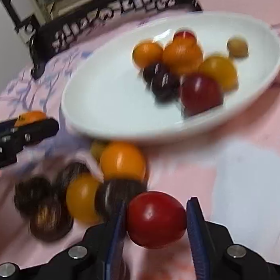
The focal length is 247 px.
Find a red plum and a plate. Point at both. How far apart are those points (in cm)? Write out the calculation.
Red plum: at (200, 93), depth ≈ 19.0 cm
Plate: at (105, 98), depth ≈ 29.0 cm
Offset in the image plane ≈ 9.8 cm
Depth offset = 29.0 - 19.0 = 10.0 cm
Total distance = √(offset in the image plane² + depth offset²) = √(9.8² + 10.0²) = 14.0 cm
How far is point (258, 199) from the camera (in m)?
0.151
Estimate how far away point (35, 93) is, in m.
0.429
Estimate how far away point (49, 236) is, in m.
0.175
